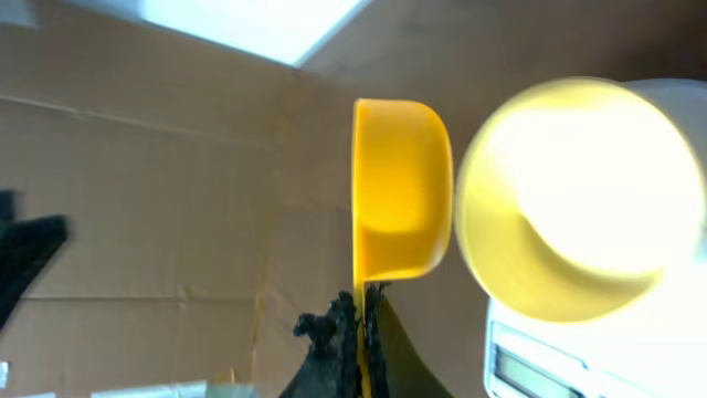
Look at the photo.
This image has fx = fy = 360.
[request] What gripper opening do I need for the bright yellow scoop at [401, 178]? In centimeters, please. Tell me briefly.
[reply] 2.7 centimetres
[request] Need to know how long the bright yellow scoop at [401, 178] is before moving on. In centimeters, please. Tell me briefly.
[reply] It's about 5.1 centimetres long.
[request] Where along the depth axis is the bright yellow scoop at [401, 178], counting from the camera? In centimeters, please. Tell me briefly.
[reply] Estimated at 9.4 centimetres.
